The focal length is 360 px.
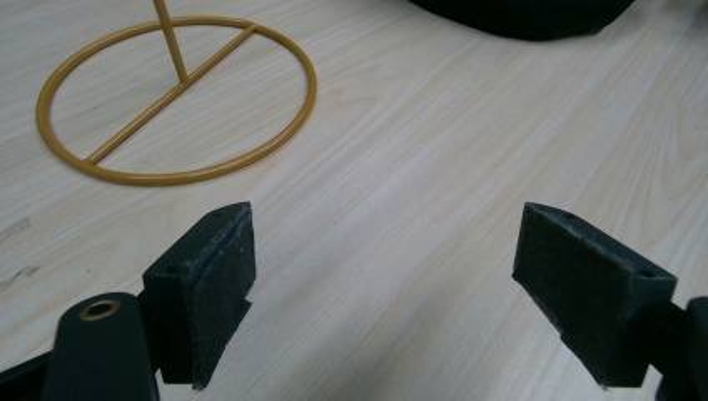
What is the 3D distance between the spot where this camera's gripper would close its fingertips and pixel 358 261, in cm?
5.7

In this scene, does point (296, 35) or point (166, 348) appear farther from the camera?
point (296, 35)

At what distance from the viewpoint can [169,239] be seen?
16.6 centimetres

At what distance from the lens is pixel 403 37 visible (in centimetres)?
28.2

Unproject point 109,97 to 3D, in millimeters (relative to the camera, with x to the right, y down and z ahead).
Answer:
(-149, -63, 218)

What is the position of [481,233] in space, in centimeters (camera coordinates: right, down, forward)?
(6.3, 1.6, 18.0)

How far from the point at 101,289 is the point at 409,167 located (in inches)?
6.15

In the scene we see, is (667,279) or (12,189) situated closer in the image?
(667,279)

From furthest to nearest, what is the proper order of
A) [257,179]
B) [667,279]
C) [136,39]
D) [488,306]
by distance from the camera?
[136,39]
[257,179]
[488,306]
[667,279]

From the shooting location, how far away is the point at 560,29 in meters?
0.285

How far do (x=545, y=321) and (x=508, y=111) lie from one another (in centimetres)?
13.9

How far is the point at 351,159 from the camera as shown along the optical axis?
20.3 cm

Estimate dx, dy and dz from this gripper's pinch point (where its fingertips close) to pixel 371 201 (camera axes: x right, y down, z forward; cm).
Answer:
(-0.1, -0.7, 7.3)

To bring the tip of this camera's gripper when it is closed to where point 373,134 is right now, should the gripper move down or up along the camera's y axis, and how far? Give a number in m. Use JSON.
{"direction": "up", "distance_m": 0.047}

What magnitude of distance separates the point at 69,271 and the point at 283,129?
12.3 cm

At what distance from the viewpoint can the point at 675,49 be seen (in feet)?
0.982

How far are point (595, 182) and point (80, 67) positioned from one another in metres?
0.324

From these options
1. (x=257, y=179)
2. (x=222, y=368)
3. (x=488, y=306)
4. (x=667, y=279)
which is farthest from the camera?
(x=257, y=179)

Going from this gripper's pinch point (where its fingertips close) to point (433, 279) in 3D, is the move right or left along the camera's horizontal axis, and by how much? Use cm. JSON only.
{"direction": "right", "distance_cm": 2.6}

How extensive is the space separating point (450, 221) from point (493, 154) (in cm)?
5.9

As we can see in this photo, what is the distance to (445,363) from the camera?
0.143 metres

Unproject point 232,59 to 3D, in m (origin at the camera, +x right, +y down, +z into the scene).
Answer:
(-0.084, -0.098, 0.249)

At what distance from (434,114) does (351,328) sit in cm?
14.5

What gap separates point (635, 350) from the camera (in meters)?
0.067

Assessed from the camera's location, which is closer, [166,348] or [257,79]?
[166,348]

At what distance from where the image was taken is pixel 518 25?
283mm

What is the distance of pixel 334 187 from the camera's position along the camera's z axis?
0.190m
